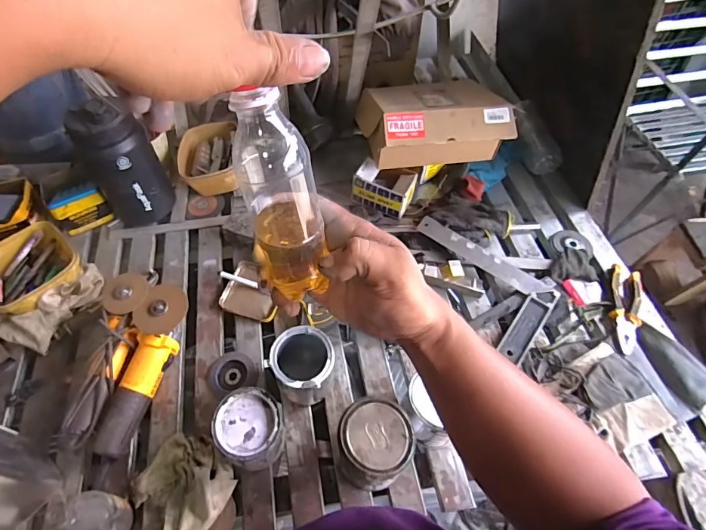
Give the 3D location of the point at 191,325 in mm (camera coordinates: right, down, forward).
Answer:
(-332, 122, 838)

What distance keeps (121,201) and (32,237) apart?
192 millimetres

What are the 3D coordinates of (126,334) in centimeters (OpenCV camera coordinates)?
(-40.6, 12.4, 72.3)

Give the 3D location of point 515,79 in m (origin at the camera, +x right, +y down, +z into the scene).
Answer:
(0.438, -0.511, 1.182)

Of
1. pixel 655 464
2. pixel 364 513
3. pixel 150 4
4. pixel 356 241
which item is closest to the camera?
pixel 150 4

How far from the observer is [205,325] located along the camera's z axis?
2.660 feet

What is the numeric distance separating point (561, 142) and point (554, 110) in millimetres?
78

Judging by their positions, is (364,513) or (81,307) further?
(81,307)

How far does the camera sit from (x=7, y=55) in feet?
0.350

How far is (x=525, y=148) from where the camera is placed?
105.8cm

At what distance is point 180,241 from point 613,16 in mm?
925

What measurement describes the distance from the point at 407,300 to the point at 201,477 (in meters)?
0.523

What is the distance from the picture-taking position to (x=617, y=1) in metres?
0.717

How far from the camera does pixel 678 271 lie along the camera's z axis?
61.36 inches

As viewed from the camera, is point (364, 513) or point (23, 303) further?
point (23, 303)

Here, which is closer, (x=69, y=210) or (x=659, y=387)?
(x=659, y=387)

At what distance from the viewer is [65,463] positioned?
67.2cm

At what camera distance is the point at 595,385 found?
75.8cm

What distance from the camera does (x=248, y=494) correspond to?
66.6cm

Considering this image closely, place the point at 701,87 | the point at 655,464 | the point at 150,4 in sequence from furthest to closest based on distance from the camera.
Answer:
the point at 701,87 → the point at 655,464 → the point at 150,4

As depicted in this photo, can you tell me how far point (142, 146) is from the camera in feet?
2.666

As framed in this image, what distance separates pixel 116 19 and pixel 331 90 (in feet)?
3.252

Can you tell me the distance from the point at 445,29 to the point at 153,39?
1.085 meters
